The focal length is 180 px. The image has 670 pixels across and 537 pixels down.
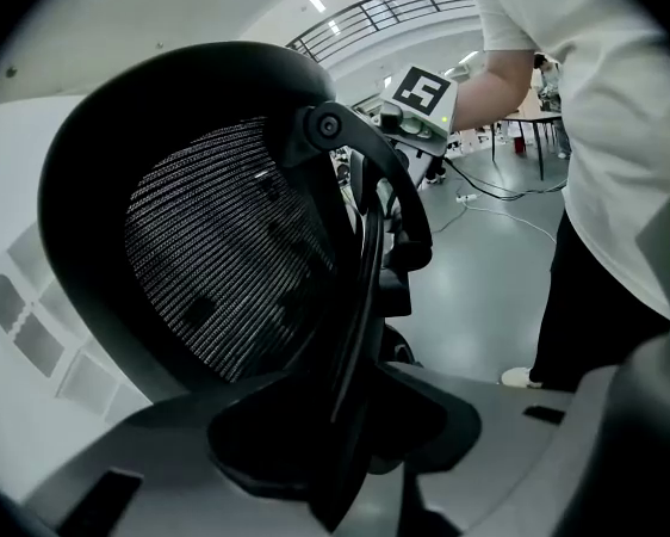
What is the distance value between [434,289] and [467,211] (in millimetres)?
1047

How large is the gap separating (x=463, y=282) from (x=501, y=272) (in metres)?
0.277

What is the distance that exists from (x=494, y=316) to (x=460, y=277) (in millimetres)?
381

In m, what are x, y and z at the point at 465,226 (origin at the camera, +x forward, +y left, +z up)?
(1.434, -1.215, 0.397)

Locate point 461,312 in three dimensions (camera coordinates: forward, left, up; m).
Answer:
(0.956, -0.782, -0.269)

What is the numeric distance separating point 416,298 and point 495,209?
126.8cm

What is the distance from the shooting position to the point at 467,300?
0.981 metres

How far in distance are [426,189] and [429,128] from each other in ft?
8.792

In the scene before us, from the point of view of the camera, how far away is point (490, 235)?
120.3 cm

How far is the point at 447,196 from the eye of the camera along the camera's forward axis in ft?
6.394

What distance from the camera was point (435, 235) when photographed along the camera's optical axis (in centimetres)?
157.4

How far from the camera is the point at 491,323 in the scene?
0.794 meters

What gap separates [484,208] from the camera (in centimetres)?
144.9

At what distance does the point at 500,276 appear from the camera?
94.4 centimetres

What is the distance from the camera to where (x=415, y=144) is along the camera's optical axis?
0.200 metres

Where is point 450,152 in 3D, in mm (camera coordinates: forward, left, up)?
(2940, -2359, 2405)

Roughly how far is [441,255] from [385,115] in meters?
1.447

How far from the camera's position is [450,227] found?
1.538 m
